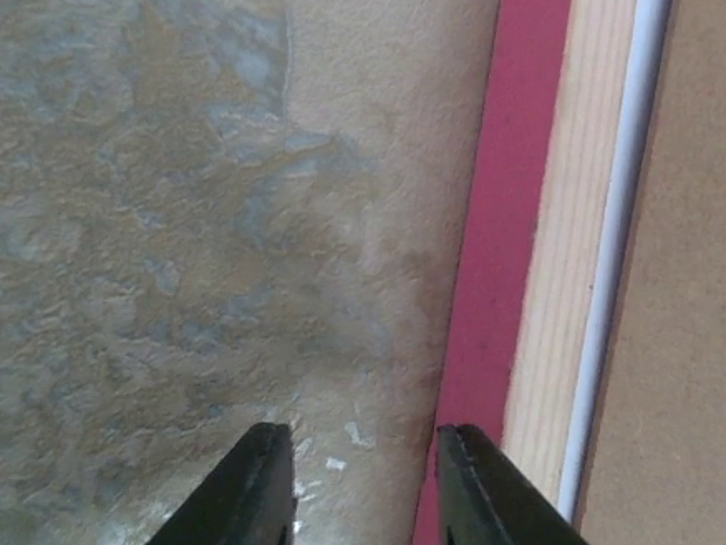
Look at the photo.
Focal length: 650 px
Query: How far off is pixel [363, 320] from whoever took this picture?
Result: 11.1 centimeters
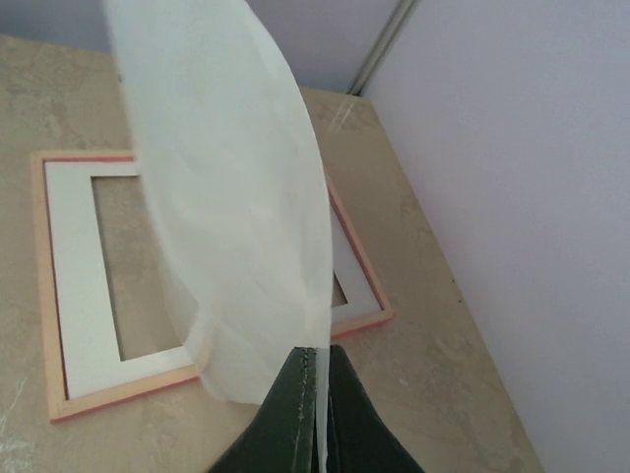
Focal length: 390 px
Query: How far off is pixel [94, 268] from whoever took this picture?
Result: 45.5 centimeters
